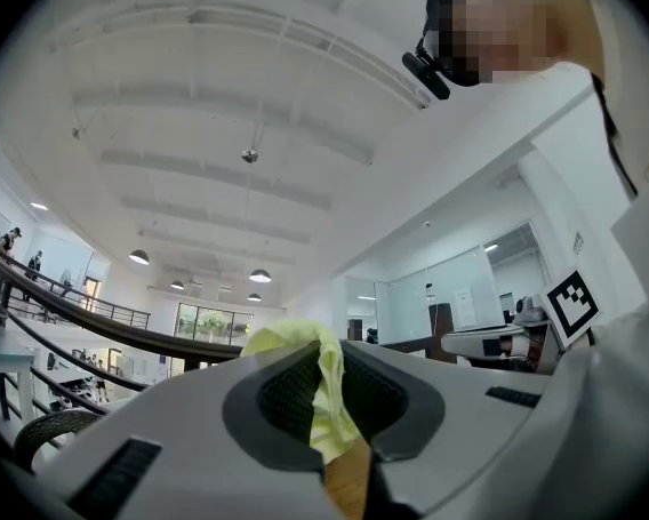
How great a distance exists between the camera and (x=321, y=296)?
160.43 inches

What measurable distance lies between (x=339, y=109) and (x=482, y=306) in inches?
154.35

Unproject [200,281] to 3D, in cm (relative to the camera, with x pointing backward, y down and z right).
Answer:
(-535.0, 76.5, -431.4)

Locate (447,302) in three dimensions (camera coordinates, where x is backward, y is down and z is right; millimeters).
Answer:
(-2949, 867, 2450)

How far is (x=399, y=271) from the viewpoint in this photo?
4141mm

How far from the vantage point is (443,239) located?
3141mm

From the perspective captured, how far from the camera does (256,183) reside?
3171 mm

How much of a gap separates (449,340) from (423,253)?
4.000 m

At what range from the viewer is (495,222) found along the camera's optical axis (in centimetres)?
223.4

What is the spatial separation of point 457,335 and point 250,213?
435.9 centimetres

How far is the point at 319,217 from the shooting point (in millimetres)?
4139

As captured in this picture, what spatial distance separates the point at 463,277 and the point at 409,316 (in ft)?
4.989

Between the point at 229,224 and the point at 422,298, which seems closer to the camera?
the point at 422,298

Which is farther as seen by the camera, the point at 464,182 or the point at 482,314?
the point at 482,314

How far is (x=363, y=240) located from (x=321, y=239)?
172.7 centimetres

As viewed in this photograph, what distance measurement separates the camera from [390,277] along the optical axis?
437.7 centimetres

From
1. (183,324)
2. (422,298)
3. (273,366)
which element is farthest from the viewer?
(183,324)

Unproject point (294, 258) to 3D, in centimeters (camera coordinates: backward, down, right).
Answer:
(-562.9, -3.6, -99.4)

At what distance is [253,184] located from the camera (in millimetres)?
3152

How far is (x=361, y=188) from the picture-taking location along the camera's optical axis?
8.975 feet

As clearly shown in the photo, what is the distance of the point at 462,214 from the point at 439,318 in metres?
2.713

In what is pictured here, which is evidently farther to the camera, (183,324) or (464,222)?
(183,324)

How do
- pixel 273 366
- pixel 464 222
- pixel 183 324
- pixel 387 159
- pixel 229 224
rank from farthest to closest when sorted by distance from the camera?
1. pixel 183 324
2. pixel 229 224
3. pixel 464 222
4. pixel 387 159
5. pixel 273 366
